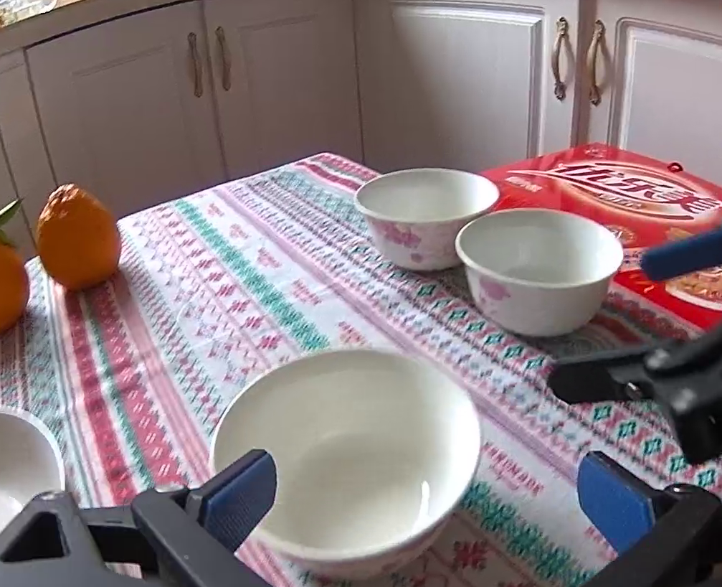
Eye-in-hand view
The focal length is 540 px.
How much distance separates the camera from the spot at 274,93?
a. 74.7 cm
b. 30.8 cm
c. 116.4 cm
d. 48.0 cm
c.
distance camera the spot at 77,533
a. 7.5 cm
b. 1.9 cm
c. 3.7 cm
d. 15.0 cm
a.
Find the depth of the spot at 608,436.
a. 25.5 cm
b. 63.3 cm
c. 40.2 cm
a.
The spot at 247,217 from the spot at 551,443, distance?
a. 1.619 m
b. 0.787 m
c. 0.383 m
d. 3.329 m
c.
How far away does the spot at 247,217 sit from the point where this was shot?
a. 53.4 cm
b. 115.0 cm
a.
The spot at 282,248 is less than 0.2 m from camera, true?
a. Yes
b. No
b.
